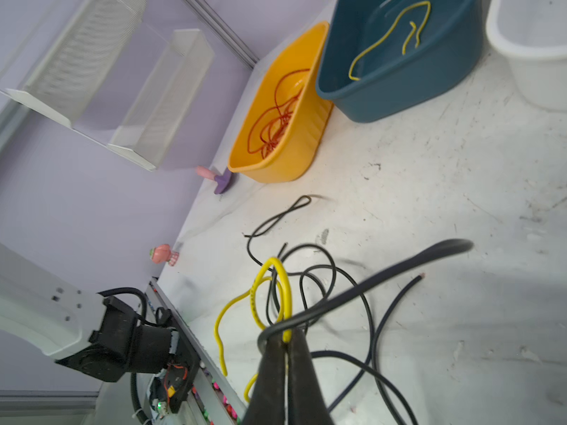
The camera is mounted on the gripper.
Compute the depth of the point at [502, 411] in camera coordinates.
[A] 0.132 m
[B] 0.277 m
[A] 0.132 m

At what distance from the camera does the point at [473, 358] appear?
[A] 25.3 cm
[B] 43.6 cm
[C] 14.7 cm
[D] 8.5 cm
[C] 14.7 cm

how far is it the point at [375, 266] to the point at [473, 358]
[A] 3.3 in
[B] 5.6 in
[A] 3.3 in

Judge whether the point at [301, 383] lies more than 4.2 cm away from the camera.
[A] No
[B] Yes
[B] Yes

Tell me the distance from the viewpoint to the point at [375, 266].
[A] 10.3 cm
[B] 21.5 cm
[B] 21.5 cm

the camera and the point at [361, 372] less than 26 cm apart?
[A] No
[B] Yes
[B] Yes

